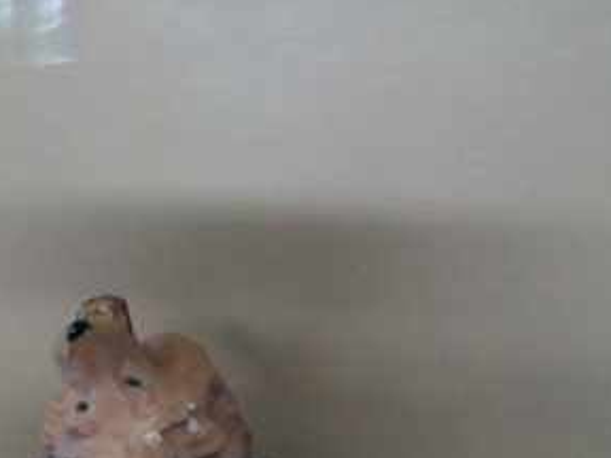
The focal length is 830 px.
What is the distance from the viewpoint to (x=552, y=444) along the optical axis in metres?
0.28

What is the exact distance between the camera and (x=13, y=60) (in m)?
0.26

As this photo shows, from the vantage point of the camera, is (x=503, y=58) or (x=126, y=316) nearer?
(x=126, y=316)

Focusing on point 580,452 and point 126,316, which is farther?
point 580,452

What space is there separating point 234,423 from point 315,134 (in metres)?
0.14

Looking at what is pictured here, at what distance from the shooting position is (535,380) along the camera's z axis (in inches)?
10.78

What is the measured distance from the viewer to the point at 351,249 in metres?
0.27

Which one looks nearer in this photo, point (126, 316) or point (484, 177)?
point (126, 316)

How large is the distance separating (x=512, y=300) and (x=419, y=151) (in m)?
0.06

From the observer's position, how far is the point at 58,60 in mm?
255

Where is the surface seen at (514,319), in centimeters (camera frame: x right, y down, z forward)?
(6.5, 2.8, 27.1)

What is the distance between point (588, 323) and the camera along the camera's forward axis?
0.27m

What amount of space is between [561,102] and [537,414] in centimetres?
9.9

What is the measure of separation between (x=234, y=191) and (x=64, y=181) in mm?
55

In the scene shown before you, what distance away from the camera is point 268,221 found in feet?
0.87

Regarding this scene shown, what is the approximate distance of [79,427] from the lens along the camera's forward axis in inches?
4.96

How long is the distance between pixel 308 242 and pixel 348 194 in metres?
0.02

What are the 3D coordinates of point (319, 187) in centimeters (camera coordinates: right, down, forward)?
(0.4, -1.3, 26.3)

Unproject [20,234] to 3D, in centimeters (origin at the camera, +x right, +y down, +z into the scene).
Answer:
(-9.4, 0.2, 26.3)

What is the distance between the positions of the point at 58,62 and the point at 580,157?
166 millimetres

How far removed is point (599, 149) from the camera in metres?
0.26
